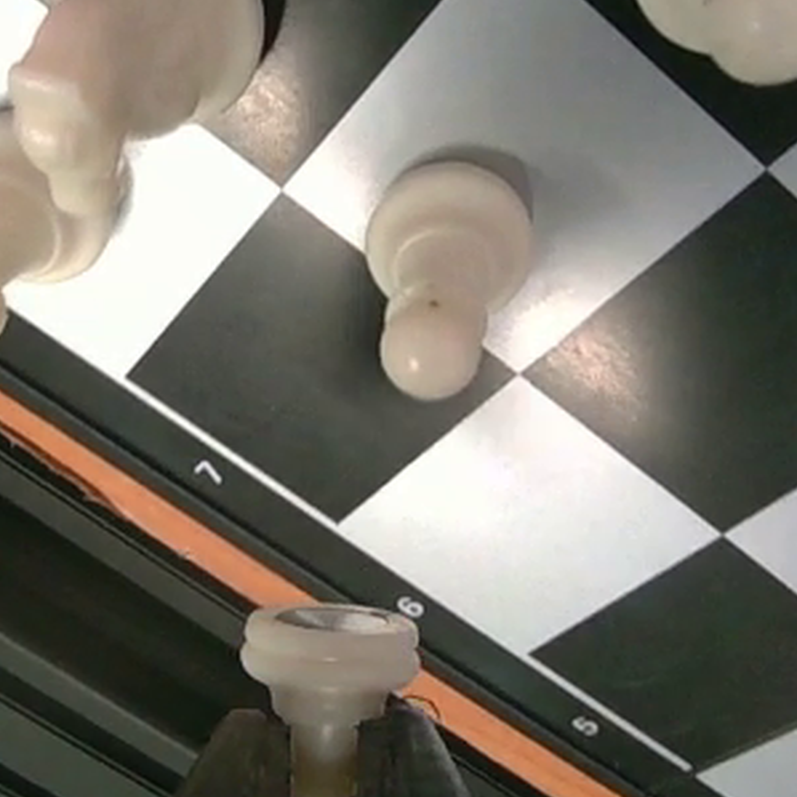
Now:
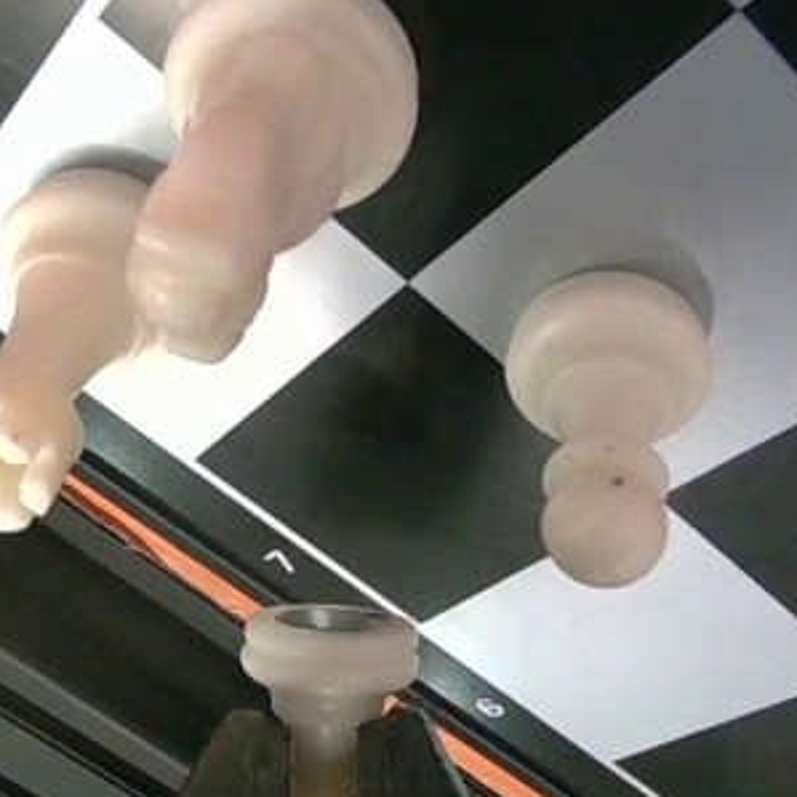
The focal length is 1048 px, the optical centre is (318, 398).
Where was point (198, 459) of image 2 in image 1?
[128, 376]
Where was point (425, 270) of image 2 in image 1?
[294, 177]
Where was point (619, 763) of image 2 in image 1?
[534, 655]
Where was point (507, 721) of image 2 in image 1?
[428, 620]
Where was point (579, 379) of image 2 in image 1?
[419, 246]
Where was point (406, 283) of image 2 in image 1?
[281, 190]
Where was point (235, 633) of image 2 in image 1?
[204, 601]
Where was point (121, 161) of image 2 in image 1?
hidden
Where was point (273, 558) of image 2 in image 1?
[202, 469]
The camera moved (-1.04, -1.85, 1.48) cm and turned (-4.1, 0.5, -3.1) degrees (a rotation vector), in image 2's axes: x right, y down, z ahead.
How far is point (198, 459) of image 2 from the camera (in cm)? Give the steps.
In image 1: (128, 376)
Lens distortion: small
Corrected for the turn = (128, 376) rotated by (4.1, -0.5, 3.1) degrees = (121, 290)
Shift in y = 290 - 459 = -169 px
Pixels from centre = 290 - 398 = -108 px
Depth = (focal length × move down - pixels from centre × move ahead) / shift = (1048 × (-1.85) - (-108) × 1.48) / (-169) = (-1938.8 - (-159.84)) / (-169) = -1778.96 / (-169) = 10.5 cm
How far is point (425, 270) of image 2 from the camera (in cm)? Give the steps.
In image 1: (294, 177)
Lens distortion: small
Corrected for the turn = (294, 177) rotated by (4.1, -0.5, 3.1) degrees = (299, 96)
Shift in y = 96 - 270 = -174 px
Pixels from centre = 96 - 398 = -302 px
Depth = (focal length × move down - pixels from centre × move ahead) / shift = (1048 × (-1.85) - (-302) × 1.48) / (-174) = (-1938.8 - (-446.96)) / (-174) = -1491.84 / (-174) = 8.6 cm
